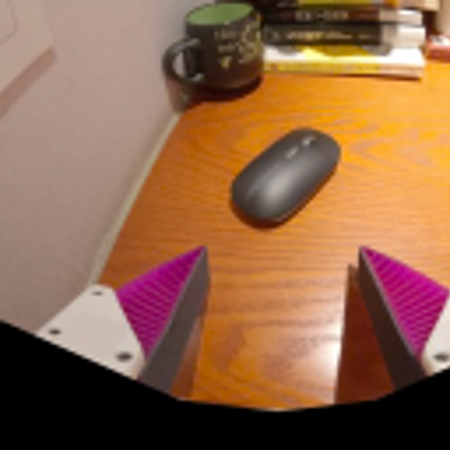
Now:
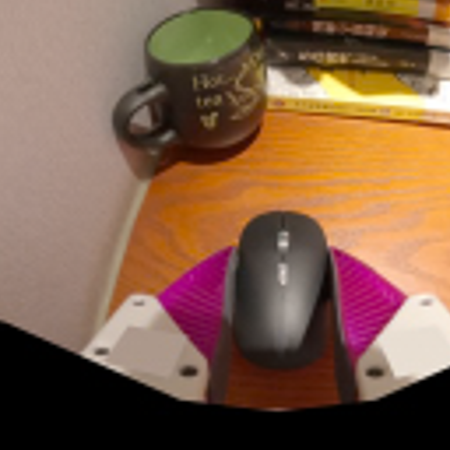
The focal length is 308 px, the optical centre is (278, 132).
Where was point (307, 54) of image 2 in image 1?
[293, 34]
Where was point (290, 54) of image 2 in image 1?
[281, 35]
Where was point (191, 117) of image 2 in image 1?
[213, 61]
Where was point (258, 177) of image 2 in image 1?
[258, 108]
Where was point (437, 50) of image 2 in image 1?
[387, 24]
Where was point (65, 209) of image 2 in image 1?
[128, 99]
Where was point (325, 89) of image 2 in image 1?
[305, 56]
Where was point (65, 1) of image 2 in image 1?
out of view
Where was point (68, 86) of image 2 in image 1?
[142, 28]
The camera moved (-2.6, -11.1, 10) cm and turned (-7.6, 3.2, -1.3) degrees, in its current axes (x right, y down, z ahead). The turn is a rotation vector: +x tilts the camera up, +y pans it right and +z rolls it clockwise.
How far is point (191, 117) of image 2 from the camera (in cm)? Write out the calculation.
In image 1: (213, 61)
Lens distortion: small
Corrected for the turn = (213, 61) rotated by (7.6, -3.2, 1.3) degrees = (194, 13)
Disparity in y = 13 - 117 = -104 px
Pixels from centre = 13 - 132 = -119 px
Depth = (focal length × move down - pixels from centre × move ahead) / disparity = (308 × (-11.1) - (-119) × 10) / (-104) = (-3418.8 - (-1190)) / (-104) = -2228.8 / (-104) = 21.4 cm
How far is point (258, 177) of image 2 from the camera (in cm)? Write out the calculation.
In image 1: (258, 108)
Lens distortion: small
Corrected for the turn = (258, 108) rotated by (7.6, -3.2, 1.3) degrees = (241, 65)
Disparity in y = 65 - 177 = -112 px
Pixels from centre = 65 - 132 = -67 px
Depth = (focal length × move down - pixels from centre × move ahead) / disparity = (308 × (-11.1) - (-67) × 10) / (-112) = (-3418.8 - (-670)) / (-112) = -2748.8 / (-112) = 24.5 cm
